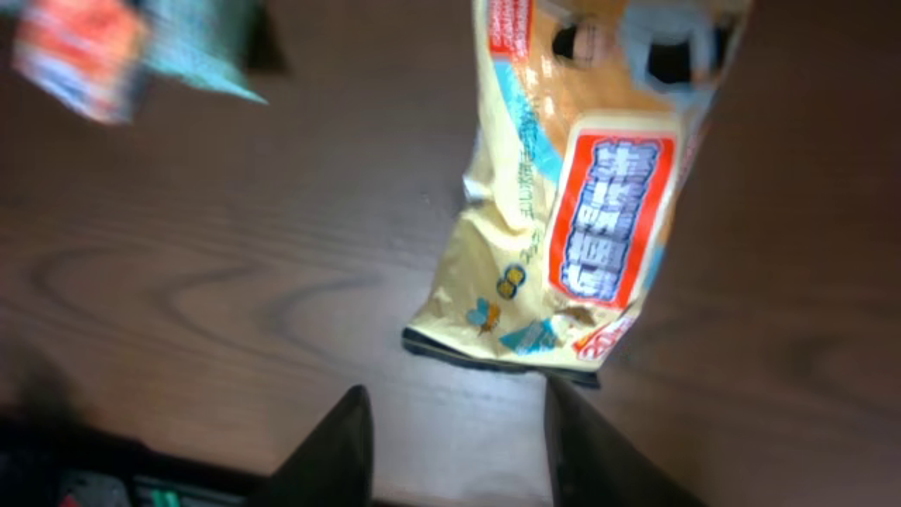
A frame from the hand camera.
### What would it take, sideways and vertically, for the arm to point at the teal packet at 202,27? Use m. Reply in plain English.
In the plane perpendicular to the gripper's axis, the tool must move to align with the teal packet at 202,27 by 0.122 m left and 0.079 m up.

### lateral/vertical alignment correction for the bag at 601,69
Use m. Reply in plain English.
For a straight-on approach to the bag at 601,69, shift the end effector 0.059 m right and 0.062 m up.

### Along the direction of approach, how far does the bag at 601,69 lie ahead of the tips? Use m. Reply in plain English.
Ignoring sideways offset, the bag at 601,69 is ahead of the fingertips along the tool axis by 0.116 m.

### Looking at this photo, what's the depth of the teal packet at 202,27? Use m. Reply in plain English.
The camera depth at the teal packet at 202,27 is 0.223 m.

